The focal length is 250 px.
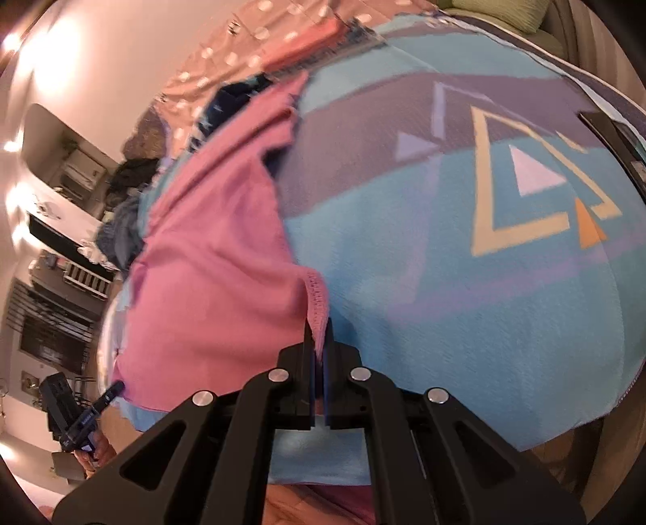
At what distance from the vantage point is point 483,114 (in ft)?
0.46

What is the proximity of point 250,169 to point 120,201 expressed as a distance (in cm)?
146.6

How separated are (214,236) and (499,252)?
228mm

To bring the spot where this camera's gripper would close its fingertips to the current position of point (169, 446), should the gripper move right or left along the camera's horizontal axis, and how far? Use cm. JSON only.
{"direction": "left", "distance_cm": 4.4}

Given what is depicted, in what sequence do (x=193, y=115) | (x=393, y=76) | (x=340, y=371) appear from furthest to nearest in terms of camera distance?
(x=193, y=115), (x=393, y=76), (x=340, y=371)

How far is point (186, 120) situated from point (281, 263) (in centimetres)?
136.4

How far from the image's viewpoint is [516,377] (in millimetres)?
76

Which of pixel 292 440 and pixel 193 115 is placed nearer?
pixel 292 440

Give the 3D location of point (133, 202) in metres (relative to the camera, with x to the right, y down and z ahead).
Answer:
(-0.909, -0.290, 0.941)

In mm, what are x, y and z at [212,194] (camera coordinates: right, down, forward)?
(-129, -82, 273)

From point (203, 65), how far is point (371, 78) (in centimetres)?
124.5

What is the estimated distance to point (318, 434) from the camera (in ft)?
0.38

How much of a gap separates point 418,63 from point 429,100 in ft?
0.41

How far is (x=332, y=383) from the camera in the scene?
0.08 metres

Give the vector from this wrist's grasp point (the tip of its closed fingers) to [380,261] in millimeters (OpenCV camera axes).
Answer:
(34, -37, 11)

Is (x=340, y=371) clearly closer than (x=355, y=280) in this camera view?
Yes

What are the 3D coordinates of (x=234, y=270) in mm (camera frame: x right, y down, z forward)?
(-66, 6, 186)

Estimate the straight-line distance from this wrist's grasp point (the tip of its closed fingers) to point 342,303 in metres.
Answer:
0.02

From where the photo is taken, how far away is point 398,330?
0.12 m

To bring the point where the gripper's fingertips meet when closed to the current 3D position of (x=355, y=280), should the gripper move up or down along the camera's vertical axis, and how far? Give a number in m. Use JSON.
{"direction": "up", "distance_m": 0.026}

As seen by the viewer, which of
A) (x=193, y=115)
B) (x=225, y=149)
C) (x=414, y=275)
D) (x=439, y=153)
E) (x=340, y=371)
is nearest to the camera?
(x=340, y=371)

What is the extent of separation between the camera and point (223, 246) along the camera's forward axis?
202 millimetres

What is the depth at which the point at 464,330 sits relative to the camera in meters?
0.10

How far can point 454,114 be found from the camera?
15.6cm

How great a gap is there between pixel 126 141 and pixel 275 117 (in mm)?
1701

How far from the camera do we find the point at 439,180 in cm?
14.0
